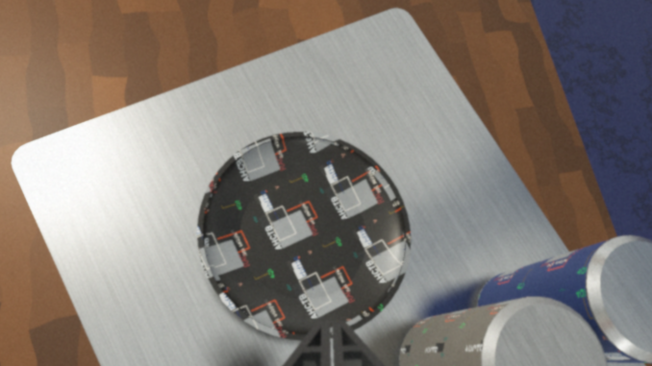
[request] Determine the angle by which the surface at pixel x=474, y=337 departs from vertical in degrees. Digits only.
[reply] 0
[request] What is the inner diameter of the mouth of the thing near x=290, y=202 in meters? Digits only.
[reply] 0.144
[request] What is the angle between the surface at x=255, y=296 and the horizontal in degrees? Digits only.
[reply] 26
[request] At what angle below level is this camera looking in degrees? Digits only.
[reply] 66
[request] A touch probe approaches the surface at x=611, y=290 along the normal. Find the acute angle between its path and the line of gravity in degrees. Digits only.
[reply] 0
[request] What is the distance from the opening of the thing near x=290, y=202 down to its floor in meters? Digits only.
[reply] 0.016
